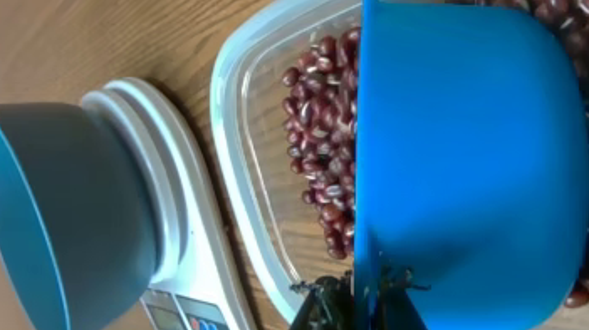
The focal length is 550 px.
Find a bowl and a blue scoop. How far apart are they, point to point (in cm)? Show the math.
Bowl: at (59, 178), depth ≈ 29.3 cm
Blue scoop: at (472, 151), depth ≈ 10.9 cm
Gap across the image ≈ 19.2 cm
Depth gap = 29.3 - 10.9 = 18.4 cm
Distance = √(gap across the image² + depth gap²) = √(19.2² + 18.4²) = 26.6 cm
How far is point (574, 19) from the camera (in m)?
0.130
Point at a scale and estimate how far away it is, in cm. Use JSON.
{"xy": [193, 297], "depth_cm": 37.5}
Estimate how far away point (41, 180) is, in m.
0.286
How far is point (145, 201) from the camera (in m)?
0.332
